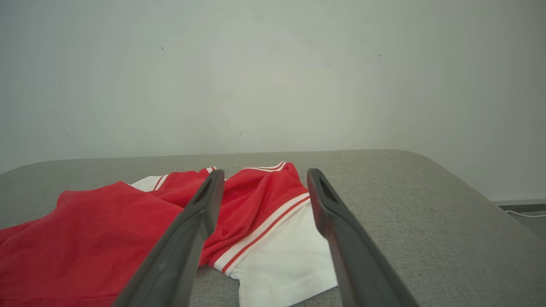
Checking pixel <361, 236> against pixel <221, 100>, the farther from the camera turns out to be pixel <221, 100>.
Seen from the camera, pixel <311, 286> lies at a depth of 194 mm.
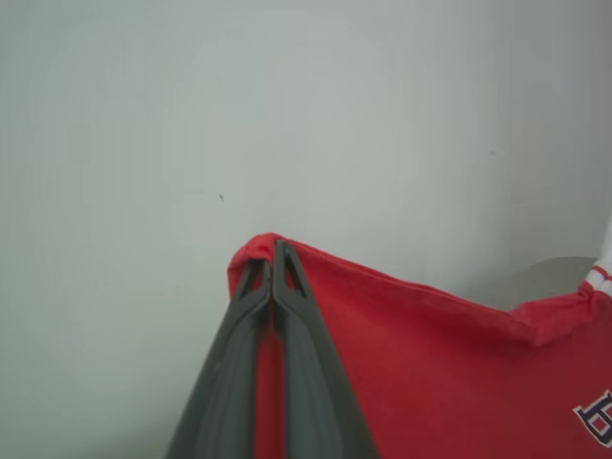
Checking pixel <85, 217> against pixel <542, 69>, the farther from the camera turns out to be pixel <542, 69>.
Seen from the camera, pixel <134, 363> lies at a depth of 377 mm.
